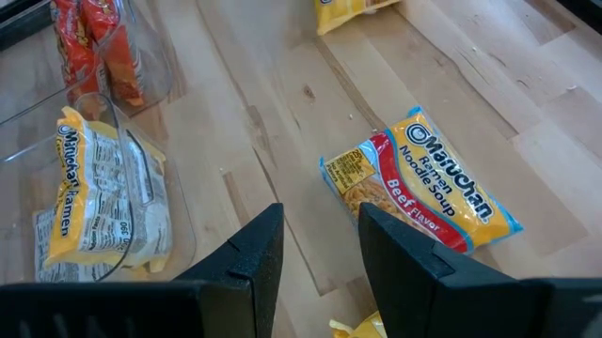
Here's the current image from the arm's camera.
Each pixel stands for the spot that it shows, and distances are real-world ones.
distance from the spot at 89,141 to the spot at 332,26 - 281 millimeters
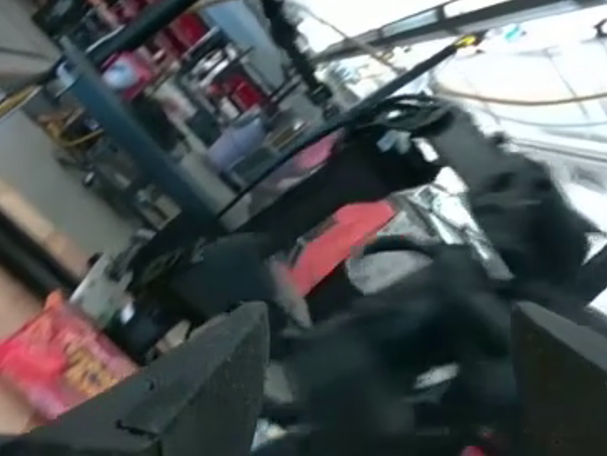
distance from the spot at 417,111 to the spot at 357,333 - 266 millimeters
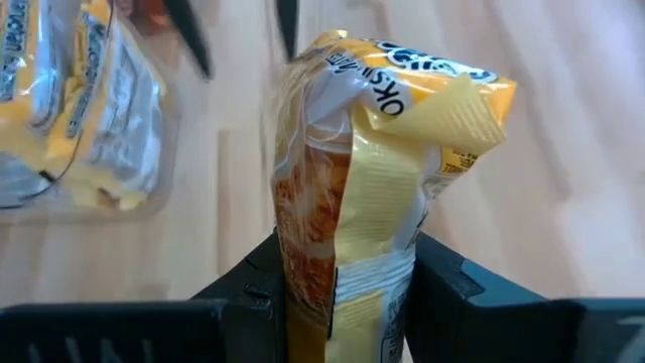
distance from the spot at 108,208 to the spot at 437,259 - 314 millimeters
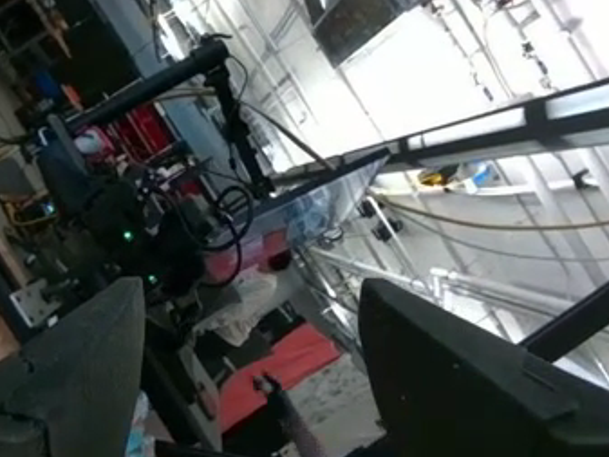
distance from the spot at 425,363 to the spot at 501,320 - 4898 millimeters
